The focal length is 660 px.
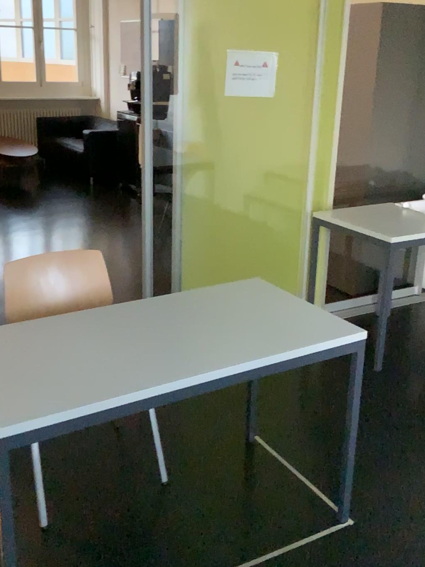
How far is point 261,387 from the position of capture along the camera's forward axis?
334cm

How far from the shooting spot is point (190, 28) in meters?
3.14

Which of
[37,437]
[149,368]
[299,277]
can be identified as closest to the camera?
[37,437]

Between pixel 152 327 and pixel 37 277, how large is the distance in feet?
2.02

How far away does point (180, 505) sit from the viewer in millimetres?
2457

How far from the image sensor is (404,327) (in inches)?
161

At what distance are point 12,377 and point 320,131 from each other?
2.45 meters

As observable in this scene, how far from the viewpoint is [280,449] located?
280 centimetres

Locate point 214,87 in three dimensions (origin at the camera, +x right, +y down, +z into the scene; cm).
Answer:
(1, -100, 333)

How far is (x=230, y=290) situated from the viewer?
98.8 inches

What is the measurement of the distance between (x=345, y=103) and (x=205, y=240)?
4.75 feet

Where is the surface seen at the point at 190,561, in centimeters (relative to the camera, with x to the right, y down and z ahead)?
(-7, 89, 220)

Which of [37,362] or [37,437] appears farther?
[37,362]

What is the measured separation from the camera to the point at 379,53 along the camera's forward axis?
13.3ft

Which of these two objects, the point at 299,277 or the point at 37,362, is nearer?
the point at 37,362

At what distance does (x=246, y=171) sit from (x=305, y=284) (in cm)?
83

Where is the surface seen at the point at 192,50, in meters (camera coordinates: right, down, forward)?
(-0.09, -1.14, 3.18)

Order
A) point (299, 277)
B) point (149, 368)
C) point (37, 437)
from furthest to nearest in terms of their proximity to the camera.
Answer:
point (299, 277) → point (149, 368) → point (37, 437)

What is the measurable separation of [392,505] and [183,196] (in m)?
1.75

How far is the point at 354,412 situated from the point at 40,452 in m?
1.25

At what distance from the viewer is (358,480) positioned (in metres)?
2.64

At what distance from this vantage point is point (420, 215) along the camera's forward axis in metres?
3.79
